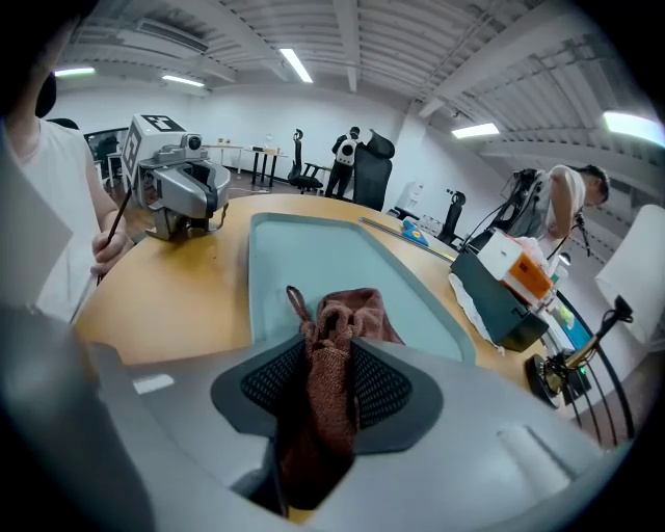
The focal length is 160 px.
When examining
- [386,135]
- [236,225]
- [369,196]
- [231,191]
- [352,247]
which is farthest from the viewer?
[386,135]

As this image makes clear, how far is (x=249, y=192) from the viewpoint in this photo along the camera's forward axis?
8.821ft

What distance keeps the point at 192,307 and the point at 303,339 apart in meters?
0.109

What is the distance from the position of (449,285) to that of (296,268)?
1.055 feet

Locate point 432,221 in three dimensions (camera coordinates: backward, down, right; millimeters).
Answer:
(-3802, -1069, 2848)

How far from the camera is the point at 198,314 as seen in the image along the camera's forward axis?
0.111 metres

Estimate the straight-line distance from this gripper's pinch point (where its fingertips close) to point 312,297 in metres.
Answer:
0.064

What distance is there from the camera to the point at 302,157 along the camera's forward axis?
343.7 cm

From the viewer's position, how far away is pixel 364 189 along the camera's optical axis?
1.135m

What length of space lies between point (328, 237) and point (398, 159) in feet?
13.433

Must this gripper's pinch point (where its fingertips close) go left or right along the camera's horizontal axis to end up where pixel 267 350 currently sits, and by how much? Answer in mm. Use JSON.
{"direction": "left", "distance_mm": 26}

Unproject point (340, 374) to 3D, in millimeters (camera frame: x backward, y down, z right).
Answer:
(-83, 69, 7)

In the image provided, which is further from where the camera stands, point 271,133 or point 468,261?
point 271,133

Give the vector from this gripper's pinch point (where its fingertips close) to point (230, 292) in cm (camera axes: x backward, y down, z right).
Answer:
(-3.4, -2.1, -9.2)

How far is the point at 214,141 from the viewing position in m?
3.191

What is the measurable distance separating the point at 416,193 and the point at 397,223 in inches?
147.44

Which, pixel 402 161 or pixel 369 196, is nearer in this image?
pixel 369 196

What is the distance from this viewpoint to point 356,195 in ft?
3.639

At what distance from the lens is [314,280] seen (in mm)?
192

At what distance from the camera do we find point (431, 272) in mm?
314

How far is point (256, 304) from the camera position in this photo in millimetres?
135

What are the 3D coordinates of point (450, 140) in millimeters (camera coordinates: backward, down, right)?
(-2712, -2951, 2980)

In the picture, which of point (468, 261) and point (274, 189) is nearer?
point (468, 261)

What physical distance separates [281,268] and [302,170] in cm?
349.3

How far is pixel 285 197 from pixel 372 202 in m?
1.006

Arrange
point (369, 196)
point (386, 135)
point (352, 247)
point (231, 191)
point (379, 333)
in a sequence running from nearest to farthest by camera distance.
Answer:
point (379, 333) < point (352, 247) < point (369, 196) < point (231, 191) < point (386, 135)

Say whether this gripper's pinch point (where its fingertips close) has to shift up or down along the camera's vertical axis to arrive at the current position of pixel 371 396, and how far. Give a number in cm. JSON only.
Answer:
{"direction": "down", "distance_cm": 1.9}
